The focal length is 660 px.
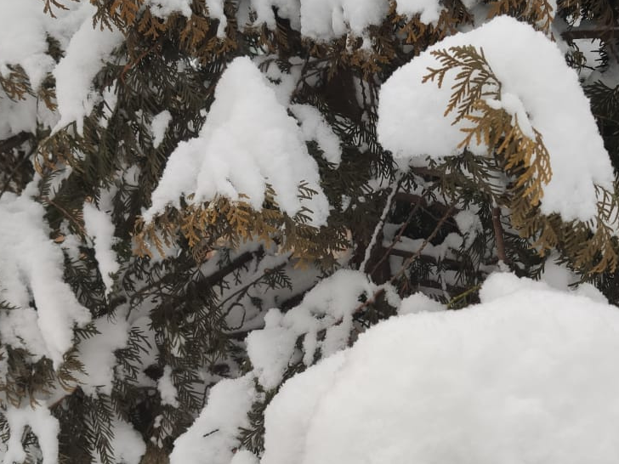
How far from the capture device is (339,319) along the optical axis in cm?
162

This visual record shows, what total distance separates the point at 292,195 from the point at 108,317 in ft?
2.85

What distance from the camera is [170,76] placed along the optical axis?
1649mm

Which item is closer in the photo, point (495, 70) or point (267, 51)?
point (495, 70)

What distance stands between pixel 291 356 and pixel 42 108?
1095 millimetres

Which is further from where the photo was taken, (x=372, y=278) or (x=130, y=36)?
(x=372, y=278)

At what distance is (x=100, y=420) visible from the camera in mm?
1935

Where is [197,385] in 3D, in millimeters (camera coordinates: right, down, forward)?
(-346, 483, 2096)

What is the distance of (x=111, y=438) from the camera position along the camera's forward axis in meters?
1.97

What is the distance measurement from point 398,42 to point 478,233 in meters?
0.57

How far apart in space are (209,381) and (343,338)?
671 mm

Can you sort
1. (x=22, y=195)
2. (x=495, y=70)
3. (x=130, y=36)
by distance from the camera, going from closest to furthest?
(x=495, y=70) → (x=130, y=36) → (x=22, y=195)

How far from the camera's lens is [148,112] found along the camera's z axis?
168 centimetres

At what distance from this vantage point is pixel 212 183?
128 cm

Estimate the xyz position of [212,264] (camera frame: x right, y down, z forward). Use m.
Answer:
(-0.29, 0.10, 2.04)

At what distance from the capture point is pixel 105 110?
1.69m

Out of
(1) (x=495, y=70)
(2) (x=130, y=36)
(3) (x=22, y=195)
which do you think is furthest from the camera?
(3) (x=22, y=195)

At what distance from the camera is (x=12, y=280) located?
1.72 meters

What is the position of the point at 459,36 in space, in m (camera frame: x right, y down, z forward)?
(0.25, -0.32, 1.09)

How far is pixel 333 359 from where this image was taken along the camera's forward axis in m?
1.23

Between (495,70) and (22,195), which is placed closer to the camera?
(495,70)

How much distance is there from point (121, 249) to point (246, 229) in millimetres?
658

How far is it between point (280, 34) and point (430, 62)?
0.60 m
